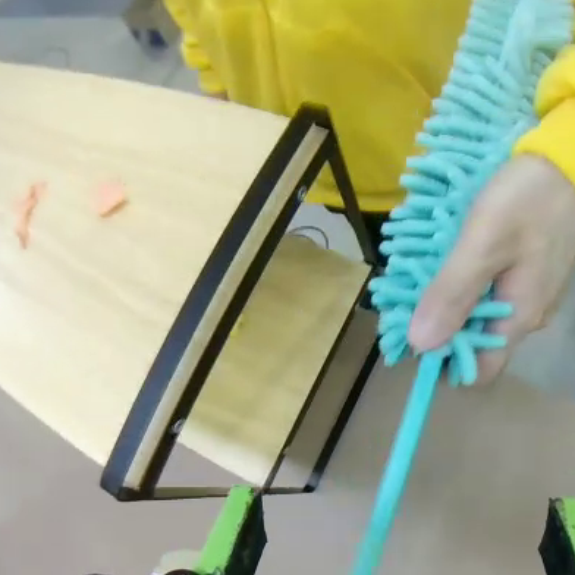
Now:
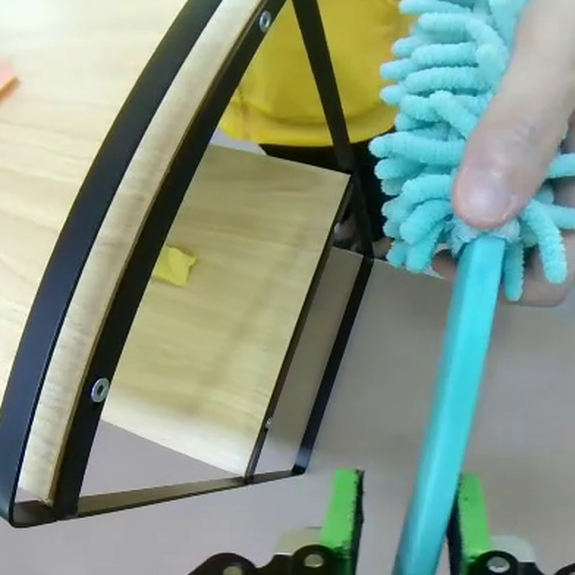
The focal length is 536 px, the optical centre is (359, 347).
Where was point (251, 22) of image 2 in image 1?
[292, 196]
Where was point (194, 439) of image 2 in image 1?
[228, 455]
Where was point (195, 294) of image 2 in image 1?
[243, 344]
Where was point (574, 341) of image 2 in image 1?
[552, 412]
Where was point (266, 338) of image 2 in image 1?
[292, 387]
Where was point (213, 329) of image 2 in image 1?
[253, 374]
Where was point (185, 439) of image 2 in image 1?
[222, 454]
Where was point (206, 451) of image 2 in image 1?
[236, 465]
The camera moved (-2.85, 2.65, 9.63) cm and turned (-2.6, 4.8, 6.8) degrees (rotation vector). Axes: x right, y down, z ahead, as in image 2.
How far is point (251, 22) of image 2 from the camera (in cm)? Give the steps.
In image 1: (292, 196)
Lens distortion: too large to triangulate
Depth by eye ≈ 15.8 cm
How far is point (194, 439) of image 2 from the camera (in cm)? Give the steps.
In image 1: (228, 455)
Lens distortion: too large to triangulate
Depth by eye ≈ 31.7 cm
